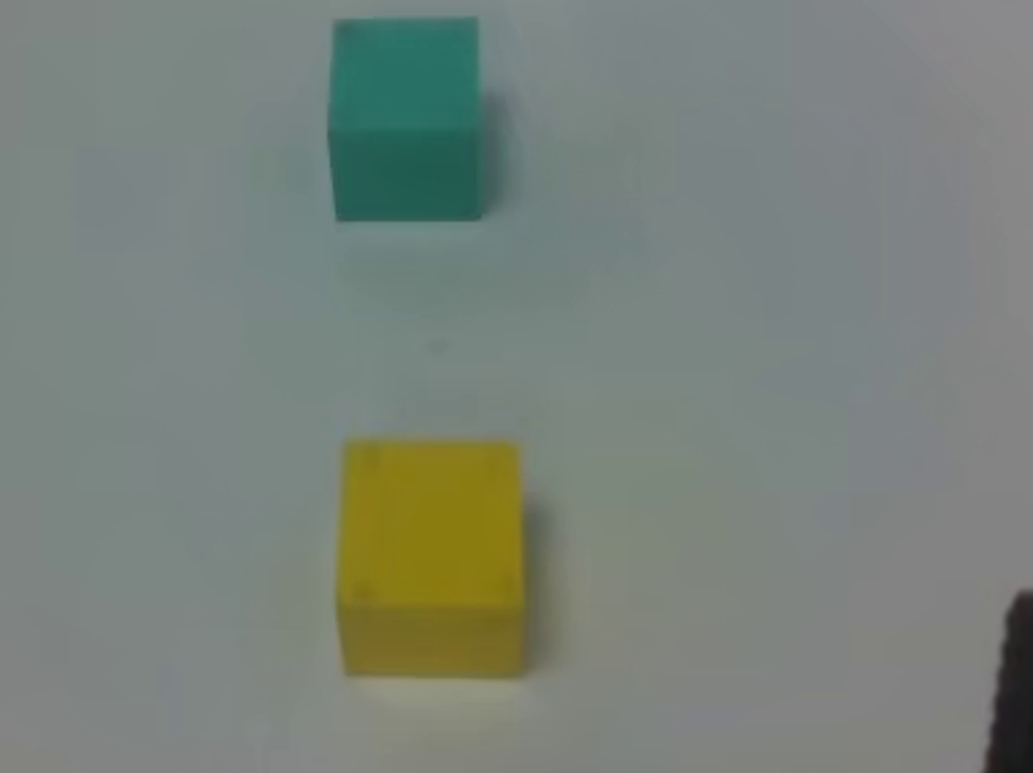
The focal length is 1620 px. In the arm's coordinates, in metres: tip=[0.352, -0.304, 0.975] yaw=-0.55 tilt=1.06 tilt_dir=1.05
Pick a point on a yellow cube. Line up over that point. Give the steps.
Yellow cube: pixel (428, 571)
Where the gripper would land: below the picture
Error right in the picture ≈ 0.008 m
Error up in the picture ≈ 0.113 m
Picture right, in the arm's axes = (cos(yaw), sin(yaw)) = (cos(-0.55), sin(-0.55)) = (0.853, -0.523)
Picture up, in the arm's axes = (-sin(yaw), cos(yaw)) = (0.523, 0.853)
Move = error right · picture right + error up · picture up = 0.008 · (0.853, -0.523) + 0.113 · (0.523, 0.853) = (0.066, 0.092) m
Goal = tip + move = (0.352, -0.304) + (0.066, 0.092) = (0.418, -0.212) m
Distance to move = √(0.066² + 0.092²) = 0.113 m
Lined up before moving (within 0.02 m)? 0.113 ≥ 0.02, so no
